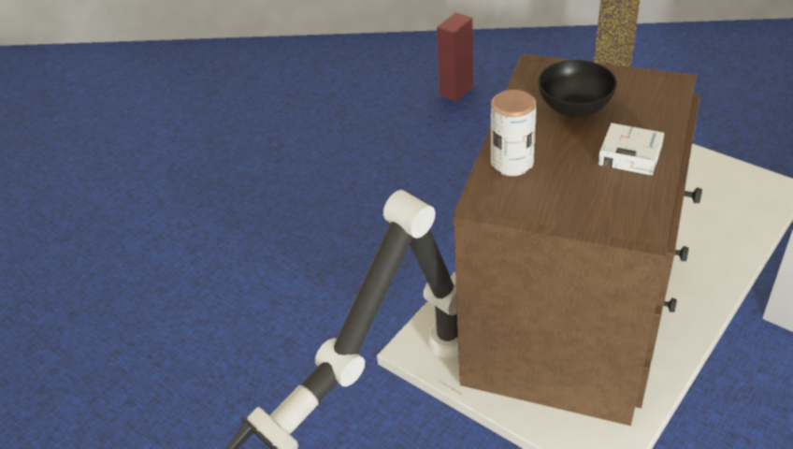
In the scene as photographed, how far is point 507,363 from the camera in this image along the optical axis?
58.54 inches

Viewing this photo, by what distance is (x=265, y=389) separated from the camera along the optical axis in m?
2.487

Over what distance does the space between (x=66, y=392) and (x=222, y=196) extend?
0.895m

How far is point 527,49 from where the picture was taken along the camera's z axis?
3.659 meters

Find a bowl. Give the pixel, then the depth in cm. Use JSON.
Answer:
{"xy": [577, 87], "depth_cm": 148.6}

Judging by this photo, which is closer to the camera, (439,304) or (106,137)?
(439,304)

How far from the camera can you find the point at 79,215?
3.094m

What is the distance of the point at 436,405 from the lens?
2.406 meters

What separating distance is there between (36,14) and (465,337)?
316.7 centimetres

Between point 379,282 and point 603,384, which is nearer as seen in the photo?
point 379,282

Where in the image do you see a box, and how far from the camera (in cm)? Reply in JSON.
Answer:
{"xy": [631, 149], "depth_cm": 133.0}

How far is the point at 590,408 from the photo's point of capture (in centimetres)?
149.6

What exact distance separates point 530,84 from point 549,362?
482mm

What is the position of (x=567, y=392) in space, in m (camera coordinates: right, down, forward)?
(0.293, 0.289, 1.487)

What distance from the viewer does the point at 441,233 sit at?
2.896 m

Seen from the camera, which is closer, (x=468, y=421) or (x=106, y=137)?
(x=468, y=421)

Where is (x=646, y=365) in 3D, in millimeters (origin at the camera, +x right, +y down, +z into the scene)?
(411, 231, 1422)

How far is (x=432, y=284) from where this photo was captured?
1.486 metres

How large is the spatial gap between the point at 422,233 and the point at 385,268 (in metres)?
0.079
